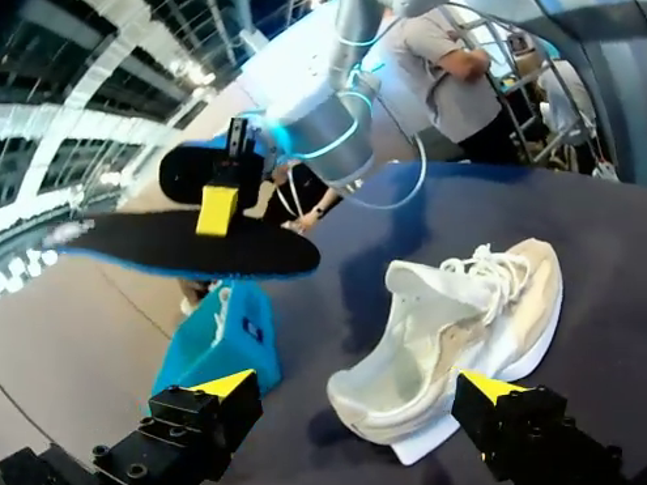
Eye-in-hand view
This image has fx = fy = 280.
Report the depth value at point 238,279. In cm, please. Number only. 14.3
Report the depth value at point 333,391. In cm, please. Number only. 20.1
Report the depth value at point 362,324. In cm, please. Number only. 43.5
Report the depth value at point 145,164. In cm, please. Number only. 565.6
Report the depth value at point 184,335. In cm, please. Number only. 75.3
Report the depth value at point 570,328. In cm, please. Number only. 18.7
